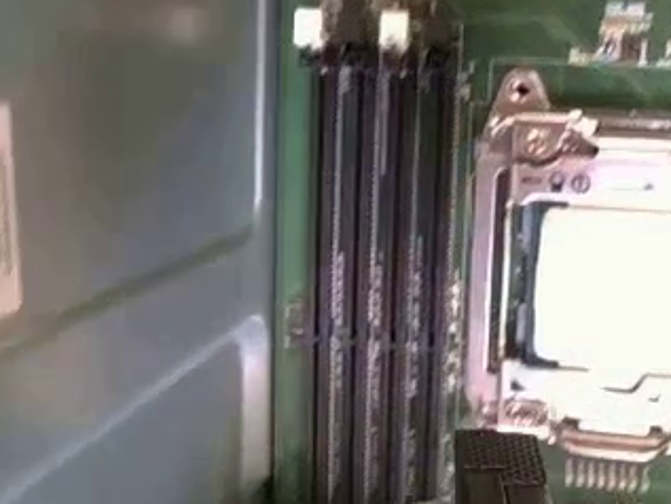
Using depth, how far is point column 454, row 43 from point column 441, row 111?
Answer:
about 17 mm
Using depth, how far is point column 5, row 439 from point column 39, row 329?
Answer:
about 16 mm
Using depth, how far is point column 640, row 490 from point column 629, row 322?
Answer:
about 47 mm
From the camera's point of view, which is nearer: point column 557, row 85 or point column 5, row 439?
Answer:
point column 5, row 439
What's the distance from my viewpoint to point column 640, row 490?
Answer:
about 209 mm
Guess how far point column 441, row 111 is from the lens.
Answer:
about 202 mm
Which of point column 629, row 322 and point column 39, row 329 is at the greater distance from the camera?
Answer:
point column 629, row 322
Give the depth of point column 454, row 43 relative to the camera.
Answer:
about 202 mm
